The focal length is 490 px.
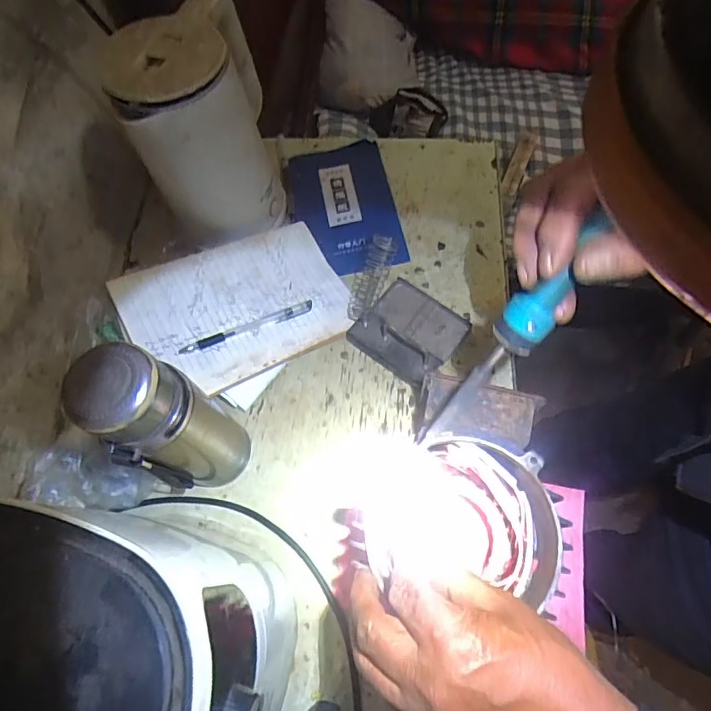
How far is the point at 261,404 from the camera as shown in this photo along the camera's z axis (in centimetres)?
57.0

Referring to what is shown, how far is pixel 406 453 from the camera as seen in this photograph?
53.3 cm

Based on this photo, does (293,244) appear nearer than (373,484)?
No

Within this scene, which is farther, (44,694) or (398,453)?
(398,453)

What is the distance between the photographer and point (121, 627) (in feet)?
0.815

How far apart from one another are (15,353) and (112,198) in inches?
9.28

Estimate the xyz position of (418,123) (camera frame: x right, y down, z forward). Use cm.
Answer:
(13.5, -49.8, 103.2)

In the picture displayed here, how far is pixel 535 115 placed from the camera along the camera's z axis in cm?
110.2

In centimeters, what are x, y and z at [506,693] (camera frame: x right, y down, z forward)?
(7.8, 17.3, 26.0)

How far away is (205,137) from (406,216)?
10.49 inches

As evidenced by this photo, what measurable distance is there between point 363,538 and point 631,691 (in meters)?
0.956

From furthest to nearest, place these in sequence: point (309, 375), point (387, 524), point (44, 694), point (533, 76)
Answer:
point (533, 76)
point (309, 375)
point (387, 524)
point (44, 694)

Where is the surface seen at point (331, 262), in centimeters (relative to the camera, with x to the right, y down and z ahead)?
(-3.1, -12.0, 62.8)

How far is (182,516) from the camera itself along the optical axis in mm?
532

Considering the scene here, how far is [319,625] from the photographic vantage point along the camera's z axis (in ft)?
1.608

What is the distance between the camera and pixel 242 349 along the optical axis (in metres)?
0.555

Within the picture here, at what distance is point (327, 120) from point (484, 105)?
14.76 inches

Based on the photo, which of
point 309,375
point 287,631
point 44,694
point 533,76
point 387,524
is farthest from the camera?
point 533,76

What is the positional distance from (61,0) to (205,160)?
22.0cm

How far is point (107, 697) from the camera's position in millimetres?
240

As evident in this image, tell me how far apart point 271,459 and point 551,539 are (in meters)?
0.297

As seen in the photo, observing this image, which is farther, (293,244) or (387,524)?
(293,244)

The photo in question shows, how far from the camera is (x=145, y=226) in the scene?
26.32 inches
